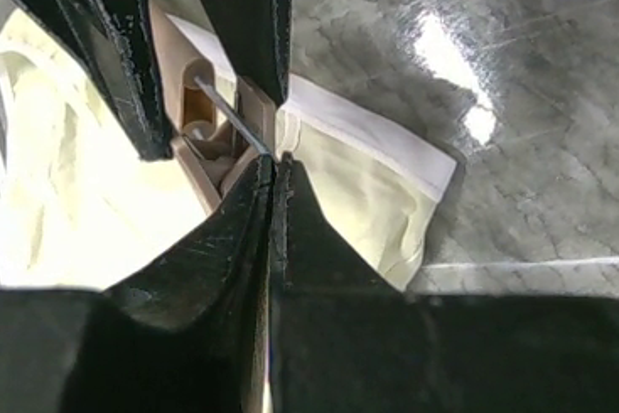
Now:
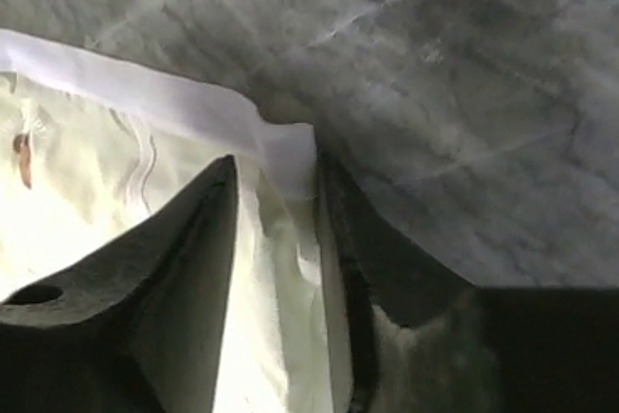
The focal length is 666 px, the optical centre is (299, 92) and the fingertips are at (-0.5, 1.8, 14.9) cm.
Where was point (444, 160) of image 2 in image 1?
[487, 142]
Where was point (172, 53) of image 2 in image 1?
[314, 58]
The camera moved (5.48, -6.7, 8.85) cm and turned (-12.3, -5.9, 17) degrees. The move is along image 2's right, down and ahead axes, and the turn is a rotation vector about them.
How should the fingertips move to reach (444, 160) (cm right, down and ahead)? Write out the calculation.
Match in image 1: (487, 142)
Lens distortion: small
Corrected for the turn = (487, 142) rotated by (12.3, 5.9, -17) degrees = (552, -72)
Parallax in y = -72 - 160 = -232 px
Pixels from centre = -72 - 92 = -164 px
Depth = (focal length · move down - pixels from centre · move ahead) / parallax = (666 · (-6.7) - (-164) · 8.85) / (-232) = (-4462.2 - (-1451.4)) / (-232) = -3010.8 / (-232) = 13.0 cm
Right of the camera = (x - centre x) · depth / focal length = (444 - 299) · 13.0 / 666 = 2.8 cm
Down from the camera = (y - centre y) · depth / focal length = (160 - 92) · 13.0 / 666 = 1.3 cm
From the fingertips = (right, down, depth) - fingertips = (2.8, 1.3, 13.0) - (-0.5, 1.8, 14.9) = (3.3, -0.5, -1.9) cm
Would closing now pinch that exact spot? maybe
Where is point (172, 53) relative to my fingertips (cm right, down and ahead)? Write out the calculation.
Match in image 1: (314, 58)
Lens distortion: small
Corrected for the turn = (314, 58) rotated by (12.3, 5.9, -17) degrees = (351, -101)
Parallax in x = 351 - 172 = 179 px
Pixels from centre = 351 - 299 = 52 px
Depth = (focal length · move right - pixels from centre · move ahead) / parallax = (666 · 5.48 - 52 · 8.85) / 179 = (3649.68 - 460.2) / 179 = 3189.48 / 179 = 17.8 cm
Right of the camera = (x - centre x) · depth / focal length = (172 - 299) · 17.8 / 666 = -3.4 cm
Down from the camera = (y - centre y) · depth / focal length = (53 - 92) · 17.8 / 666 = -1.0 cm
From the fingertips = (right, down, depth) - fingertips = (-3.4, -1.0, 17.8) - (-0.5, 1.8, 14.9) = (-2.9, -2.8, 2.9) cm
Would closing now pinch that exact spot? no
